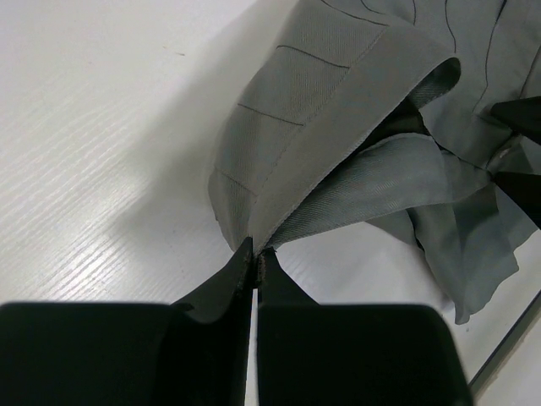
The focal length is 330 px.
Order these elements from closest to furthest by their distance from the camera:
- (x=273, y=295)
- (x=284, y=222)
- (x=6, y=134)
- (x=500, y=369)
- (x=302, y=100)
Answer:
(x=273, y=295)
(x=284, y=222)
(x=302, y=100)
(x=6, y=134)
(x=500, y=369)

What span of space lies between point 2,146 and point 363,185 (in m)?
0.226

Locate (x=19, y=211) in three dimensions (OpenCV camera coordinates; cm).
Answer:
(-16.6, 0.3, 21.7)

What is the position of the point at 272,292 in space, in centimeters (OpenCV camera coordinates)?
(0.1, 2.2, 8.5)

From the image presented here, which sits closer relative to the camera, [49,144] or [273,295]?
[273,295]

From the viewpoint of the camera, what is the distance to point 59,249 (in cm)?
22.5

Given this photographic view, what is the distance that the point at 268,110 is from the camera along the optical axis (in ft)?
0.639

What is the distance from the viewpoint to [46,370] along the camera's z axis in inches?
1.20

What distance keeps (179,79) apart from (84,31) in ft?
0.220

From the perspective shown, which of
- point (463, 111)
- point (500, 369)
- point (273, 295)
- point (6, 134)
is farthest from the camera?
point (500, 369)

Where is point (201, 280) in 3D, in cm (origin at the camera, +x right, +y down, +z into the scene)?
(-5.3, 5.7, 25.4)

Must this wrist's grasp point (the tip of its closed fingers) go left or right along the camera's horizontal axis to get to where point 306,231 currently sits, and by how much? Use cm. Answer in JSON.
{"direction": "right", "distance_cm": 2.2}

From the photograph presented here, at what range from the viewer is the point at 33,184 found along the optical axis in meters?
0.218

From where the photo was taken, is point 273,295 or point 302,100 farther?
point 302,100

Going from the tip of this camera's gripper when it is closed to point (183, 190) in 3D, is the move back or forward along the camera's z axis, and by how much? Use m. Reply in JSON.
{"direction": "forward", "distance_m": 0.097}

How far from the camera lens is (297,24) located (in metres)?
0.212

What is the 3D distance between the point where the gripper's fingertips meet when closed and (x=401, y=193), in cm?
8.8

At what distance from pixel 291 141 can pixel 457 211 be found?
0.641 ft

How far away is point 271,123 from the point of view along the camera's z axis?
18.8 centimetres

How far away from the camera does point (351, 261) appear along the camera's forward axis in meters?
0.290

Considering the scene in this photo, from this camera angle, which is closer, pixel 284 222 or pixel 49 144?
pixel 284 222

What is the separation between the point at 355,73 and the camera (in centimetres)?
16.6

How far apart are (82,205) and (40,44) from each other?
10.8cm

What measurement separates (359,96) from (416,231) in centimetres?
16.7

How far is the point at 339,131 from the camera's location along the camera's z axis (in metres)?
0.149

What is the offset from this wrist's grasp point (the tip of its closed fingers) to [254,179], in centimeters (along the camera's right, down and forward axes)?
(-0.3, -3.1, 3.1)

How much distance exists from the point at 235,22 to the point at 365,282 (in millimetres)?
239
